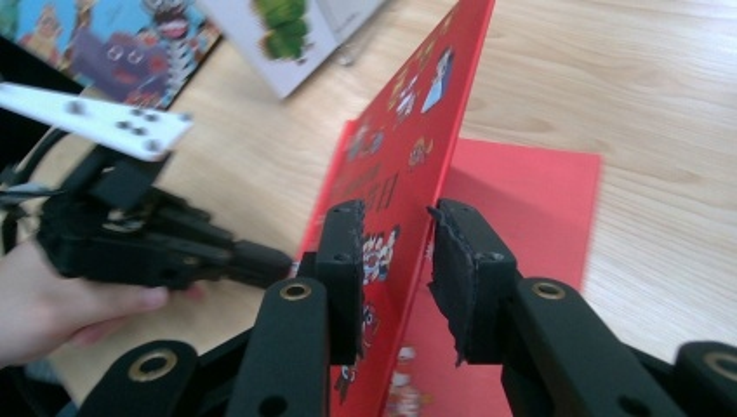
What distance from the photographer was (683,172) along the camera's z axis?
0.719 ft

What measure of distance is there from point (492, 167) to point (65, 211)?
0.248 meters

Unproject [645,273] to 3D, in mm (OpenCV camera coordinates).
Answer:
(154, 35, 207)

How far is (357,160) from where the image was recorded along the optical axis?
0.787ft

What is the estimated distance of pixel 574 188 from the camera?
0.771 ft

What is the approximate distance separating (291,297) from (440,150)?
7.1cm

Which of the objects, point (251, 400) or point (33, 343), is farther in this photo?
point (33, 343)

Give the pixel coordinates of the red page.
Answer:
(531, 200)

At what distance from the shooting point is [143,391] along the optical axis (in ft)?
0.169

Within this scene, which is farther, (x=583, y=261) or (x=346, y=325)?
(x=583, y=261)

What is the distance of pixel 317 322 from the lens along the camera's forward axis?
0.062 metres

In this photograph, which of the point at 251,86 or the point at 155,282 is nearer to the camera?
the point at 155,282

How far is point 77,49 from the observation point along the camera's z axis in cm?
32.8

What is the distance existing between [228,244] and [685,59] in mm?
326

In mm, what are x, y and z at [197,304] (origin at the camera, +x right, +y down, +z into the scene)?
(-128, 72, 285)

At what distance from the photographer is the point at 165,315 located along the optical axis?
0.290 metres

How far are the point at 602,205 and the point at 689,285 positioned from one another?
5.9cm

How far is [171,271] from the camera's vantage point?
204 mm
